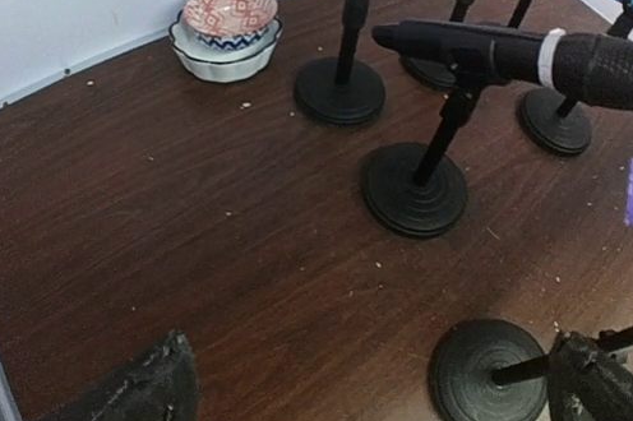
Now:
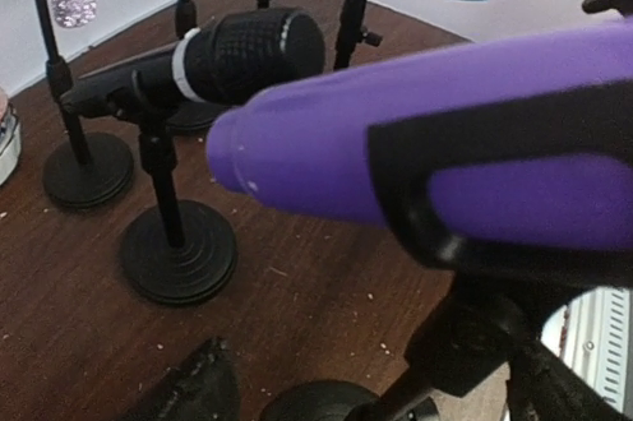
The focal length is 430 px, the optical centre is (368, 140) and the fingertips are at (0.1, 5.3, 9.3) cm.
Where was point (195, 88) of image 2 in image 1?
[556, 79]
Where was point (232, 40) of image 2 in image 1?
[609, 57]
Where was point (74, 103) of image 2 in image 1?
[398, 39]
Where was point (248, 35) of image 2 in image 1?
[622, 58]
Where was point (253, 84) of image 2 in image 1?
[611, 97]
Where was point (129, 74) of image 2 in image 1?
[486, 42]
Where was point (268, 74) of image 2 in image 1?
[626, 94]
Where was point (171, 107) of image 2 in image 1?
[507, 80]
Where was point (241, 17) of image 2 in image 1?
[616, 41]
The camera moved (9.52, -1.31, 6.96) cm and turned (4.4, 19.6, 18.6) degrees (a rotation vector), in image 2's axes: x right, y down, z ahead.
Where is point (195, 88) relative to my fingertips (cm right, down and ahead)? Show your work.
Same point in image 1: (556, 79)
Lens distortion: too large to triangulate
Estimated depth ~ 19.4 cm
Right of the camera ~ -8.3 cm
Down from the camera ~ -2.5 cm
From the fingertips = (right, down, depth) - fingertips = (-8.3, -2.5, 19.4) - (0.1, 5.3, 9.3) = (-8.4, -7.8, 10.1) cm
Would the fingertips close on that exact spot? no
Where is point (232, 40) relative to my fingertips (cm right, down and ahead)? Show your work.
Same point in image 1: (609, 57)
Lens distortion: too large to triangulate
Estimated depth ~ 17.4 cm
Right of the camera ~ -5.8 cm
Down from the camera ~ -4.3 cm
From the fingertips = (right, down, depth) - fingertips = (-5.8, -4.3, 17.4) - (0.1, 5.3, 9.3) = (-5.9, -9.6, 8.1) cm
Would the fingertips close on that exact spot? no
